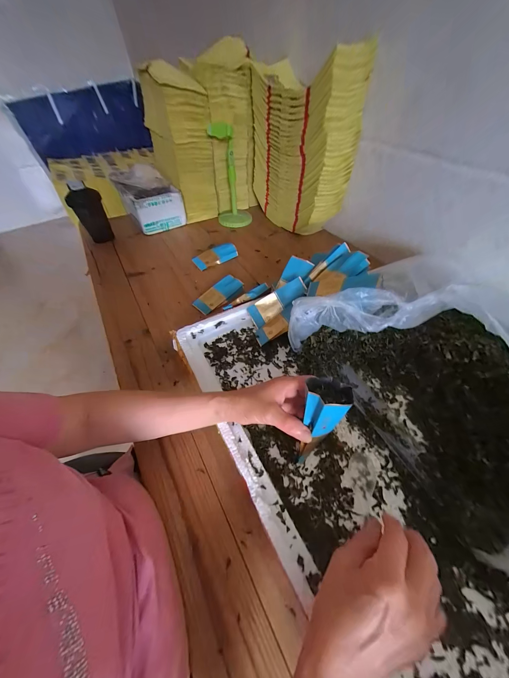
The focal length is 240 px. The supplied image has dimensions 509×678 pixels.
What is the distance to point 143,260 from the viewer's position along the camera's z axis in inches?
27.96

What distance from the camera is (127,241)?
76.2cm

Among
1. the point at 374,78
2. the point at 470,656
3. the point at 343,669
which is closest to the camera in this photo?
the point at 343,669

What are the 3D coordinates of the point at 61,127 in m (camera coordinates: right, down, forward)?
(-1.343, -1.468, 1.648)

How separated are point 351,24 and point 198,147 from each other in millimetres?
486

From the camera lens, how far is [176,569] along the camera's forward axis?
28.5 centimetres

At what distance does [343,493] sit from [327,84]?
0.796 m

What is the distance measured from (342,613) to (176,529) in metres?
0.212

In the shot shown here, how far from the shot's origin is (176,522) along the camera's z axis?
31.3 cm

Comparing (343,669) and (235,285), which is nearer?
(343,669)

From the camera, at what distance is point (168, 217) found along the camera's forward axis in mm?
787

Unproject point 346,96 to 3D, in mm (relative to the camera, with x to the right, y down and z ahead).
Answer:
(206, -546, 533)

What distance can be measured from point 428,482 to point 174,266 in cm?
71.8

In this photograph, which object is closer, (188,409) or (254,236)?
(188,409)

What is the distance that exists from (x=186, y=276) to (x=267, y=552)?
1.971 feet

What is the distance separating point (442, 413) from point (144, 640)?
0.446 meters

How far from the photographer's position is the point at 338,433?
1.194 feet

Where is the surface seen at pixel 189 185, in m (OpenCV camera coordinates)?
(-0.218, -0.514, 0.793)

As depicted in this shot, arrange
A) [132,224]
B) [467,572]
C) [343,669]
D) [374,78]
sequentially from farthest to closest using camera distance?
1. [132,224]
2. [374,78]
3. [467,572]
4. [343,669]

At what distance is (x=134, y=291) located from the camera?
631 millimetres

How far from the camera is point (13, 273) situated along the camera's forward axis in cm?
180.5

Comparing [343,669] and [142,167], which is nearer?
[343,669]

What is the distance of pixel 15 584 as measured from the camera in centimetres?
15.3
